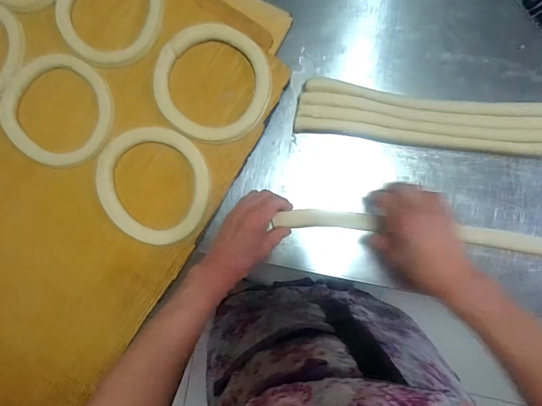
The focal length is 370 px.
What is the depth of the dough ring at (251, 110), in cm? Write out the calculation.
Endpoints: (214, 22), (214, 142)
True span ≈ 16.7 cm
Apparent span = 142 − 22 = 120 px
Distance = focal length × true span ÷ apparent span = 370 × 16.7 ÷ 120 = 51.5 cm
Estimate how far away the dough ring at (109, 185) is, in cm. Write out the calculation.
Endpoints: (152, 126), (152, 245)
True span ≈ 16.9 cm
Apparent span = 245 − 126 = 119 px
Distance = focal length × true span ÷ apparent span = 370 × 16.9 ÷ 119 = 52.5 cm
